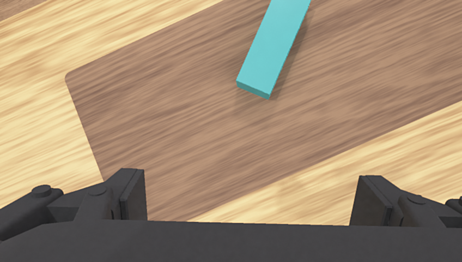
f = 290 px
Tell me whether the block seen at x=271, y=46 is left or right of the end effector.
The answer is right.
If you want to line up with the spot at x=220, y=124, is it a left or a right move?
Left, I think.
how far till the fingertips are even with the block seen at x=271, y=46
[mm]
Still 286 mm.
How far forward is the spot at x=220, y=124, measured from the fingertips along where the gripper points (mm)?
Approximately 286 mm.
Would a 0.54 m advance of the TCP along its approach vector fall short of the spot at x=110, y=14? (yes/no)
no
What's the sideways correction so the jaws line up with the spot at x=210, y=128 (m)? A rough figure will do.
Around 0.03 m to the left.
